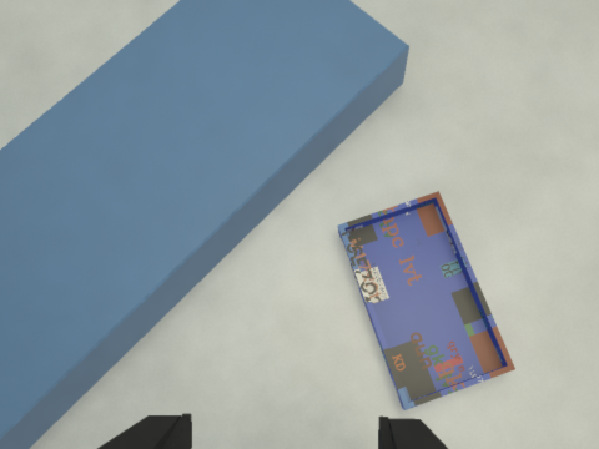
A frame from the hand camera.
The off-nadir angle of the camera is 18 degrees.
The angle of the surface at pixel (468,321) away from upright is 90 degrees.
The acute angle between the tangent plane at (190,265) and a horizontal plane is 89 degrees.
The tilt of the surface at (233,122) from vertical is 90 degrees.
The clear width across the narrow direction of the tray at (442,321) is 4 cm.
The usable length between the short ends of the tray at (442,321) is 7 cm.
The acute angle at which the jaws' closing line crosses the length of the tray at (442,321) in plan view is 70 degrees.
